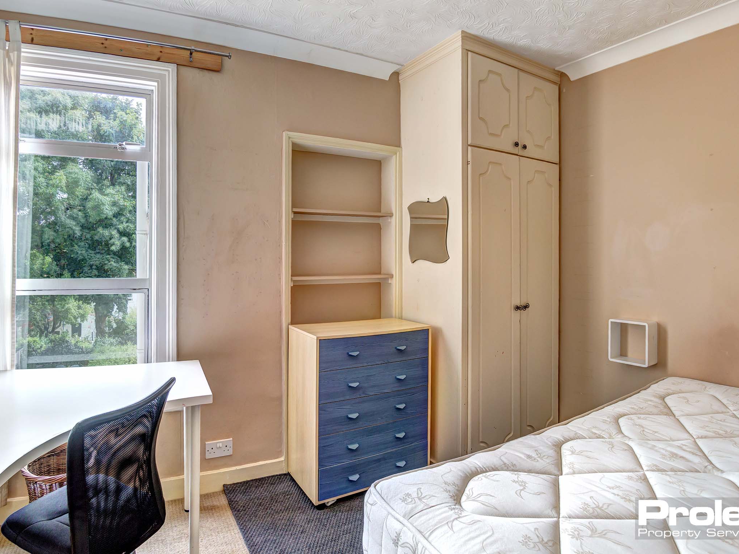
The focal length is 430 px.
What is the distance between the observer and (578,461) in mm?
1338

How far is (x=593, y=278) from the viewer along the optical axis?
2771 millimetres

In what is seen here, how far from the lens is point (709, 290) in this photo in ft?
7.43

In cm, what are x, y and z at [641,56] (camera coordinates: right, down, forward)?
(160, -129, 252)

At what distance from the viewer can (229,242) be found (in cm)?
248

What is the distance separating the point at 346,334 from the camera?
228 cm

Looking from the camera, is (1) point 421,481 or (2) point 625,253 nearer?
(1) point 421,481

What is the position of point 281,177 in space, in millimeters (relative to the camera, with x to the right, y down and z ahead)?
(-527, -597, 2594)

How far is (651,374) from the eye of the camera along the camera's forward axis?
250 cm

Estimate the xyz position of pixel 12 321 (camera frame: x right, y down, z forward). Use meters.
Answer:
(-1.64, 0.20, 2.00)

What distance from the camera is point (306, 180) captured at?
2781mm

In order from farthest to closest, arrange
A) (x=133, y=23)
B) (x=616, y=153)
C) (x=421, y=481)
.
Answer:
(x=616, y=153) → (x=133, y=23) → (x=421, y=481)

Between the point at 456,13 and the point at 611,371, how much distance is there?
7.39 ft

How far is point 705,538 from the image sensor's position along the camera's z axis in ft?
3.09

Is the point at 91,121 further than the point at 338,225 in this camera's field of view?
No

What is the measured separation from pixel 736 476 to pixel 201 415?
2290mm

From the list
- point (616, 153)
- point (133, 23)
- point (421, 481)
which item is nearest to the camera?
point (421, 481)

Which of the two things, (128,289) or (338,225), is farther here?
(338,225)

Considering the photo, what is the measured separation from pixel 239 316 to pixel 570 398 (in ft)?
7.25

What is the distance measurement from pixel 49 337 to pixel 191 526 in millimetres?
1225

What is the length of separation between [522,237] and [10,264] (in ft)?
8.90

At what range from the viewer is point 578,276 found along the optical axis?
2.85m

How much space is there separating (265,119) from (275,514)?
7.10 feet
